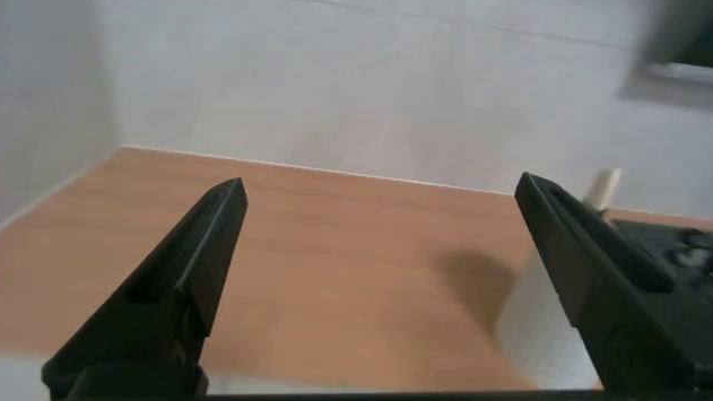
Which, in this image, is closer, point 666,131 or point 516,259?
point 516,259

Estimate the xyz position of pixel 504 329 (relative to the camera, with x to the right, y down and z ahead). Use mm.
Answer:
(225, 196, 552)

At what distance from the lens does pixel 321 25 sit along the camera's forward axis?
0.813 metres

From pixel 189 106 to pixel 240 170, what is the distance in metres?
0.212

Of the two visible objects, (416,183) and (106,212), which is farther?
(416,183)

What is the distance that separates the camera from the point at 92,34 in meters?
0.776

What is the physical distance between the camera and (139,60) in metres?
0.848

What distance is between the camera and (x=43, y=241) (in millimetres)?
587

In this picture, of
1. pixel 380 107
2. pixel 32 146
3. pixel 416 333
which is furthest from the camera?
pixel 380 107

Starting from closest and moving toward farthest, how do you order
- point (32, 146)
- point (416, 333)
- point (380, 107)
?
point (416, 333)
point (32, 146)
point (380, 107)

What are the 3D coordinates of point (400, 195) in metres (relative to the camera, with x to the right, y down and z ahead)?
(0.108, -0.011, 0.914)

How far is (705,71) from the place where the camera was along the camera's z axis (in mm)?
780

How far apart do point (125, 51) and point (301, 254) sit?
0.643 m

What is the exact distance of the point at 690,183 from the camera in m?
1.053

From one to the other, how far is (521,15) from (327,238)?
65.0 cm

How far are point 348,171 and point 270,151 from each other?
0.214 metres

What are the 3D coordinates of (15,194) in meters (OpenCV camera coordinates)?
(-0.616, -0.010, 0.648)

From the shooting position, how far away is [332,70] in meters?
0.862

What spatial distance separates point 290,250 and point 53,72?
57.3cm

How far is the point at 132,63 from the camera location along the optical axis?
851mm

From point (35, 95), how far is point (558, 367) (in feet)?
3.215

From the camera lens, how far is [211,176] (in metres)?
0.837

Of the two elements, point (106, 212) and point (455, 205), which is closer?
point (106, 212)
